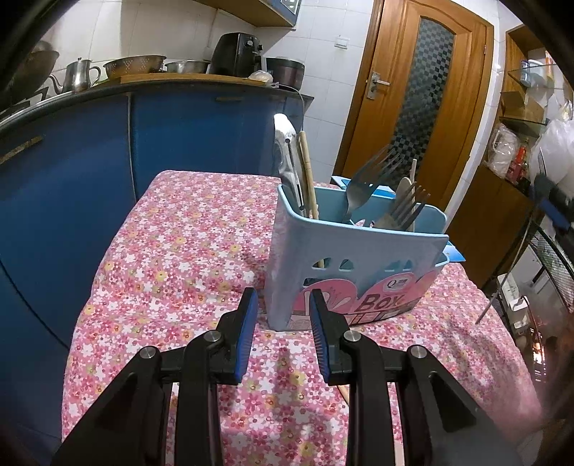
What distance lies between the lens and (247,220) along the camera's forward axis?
30.6 centimetres

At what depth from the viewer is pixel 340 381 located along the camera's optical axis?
6.2 cm

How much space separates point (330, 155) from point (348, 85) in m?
0.518

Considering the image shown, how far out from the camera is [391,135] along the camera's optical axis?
1.133 m

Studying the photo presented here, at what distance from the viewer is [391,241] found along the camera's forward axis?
0.458 ft

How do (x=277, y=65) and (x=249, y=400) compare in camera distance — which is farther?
(x=277, y=65)

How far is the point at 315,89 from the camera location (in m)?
1.212

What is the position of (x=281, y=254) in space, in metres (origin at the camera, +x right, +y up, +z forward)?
(-0.003, -0.011, 0.152)

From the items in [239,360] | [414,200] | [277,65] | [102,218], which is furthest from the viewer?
[277,65]

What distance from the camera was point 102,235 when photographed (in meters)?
0.373

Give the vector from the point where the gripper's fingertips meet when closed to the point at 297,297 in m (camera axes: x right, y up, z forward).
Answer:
(0.008, -0.009, 0.033)

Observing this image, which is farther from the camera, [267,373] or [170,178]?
[170,178]

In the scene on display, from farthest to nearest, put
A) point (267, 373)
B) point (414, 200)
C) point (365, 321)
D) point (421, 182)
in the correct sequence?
point (421, 182)
point (365, 321)
point (414, 200)
point (267, 373)

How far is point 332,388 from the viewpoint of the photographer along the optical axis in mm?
145

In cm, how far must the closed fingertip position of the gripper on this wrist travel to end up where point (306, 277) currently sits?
2.8

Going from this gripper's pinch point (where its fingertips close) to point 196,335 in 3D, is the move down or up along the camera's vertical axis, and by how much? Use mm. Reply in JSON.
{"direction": "down", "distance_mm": 45}

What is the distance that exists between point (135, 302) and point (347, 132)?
141.3cm

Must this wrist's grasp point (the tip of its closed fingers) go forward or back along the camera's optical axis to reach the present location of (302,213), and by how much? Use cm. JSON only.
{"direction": "forward", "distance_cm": 4.4}

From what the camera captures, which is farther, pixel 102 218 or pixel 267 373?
pixel 102 218

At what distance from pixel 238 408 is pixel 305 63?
1.647 m

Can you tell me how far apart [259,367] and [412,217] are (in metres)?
0.182

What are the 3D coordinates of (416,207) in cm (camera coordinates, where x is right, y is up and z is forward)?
(12.0, 3.0, 17.7)

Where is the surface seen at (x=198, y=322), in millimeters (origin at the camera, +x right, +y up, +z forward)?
(-78, -73, 175)

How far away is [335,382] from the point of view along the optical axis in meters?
0.062

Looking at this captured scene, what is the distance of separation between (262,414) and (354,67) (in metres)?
1.592

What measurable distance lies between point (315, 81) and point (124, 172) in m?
1.322

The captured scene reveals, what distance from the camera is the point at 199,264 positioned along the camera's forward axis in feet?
0.726
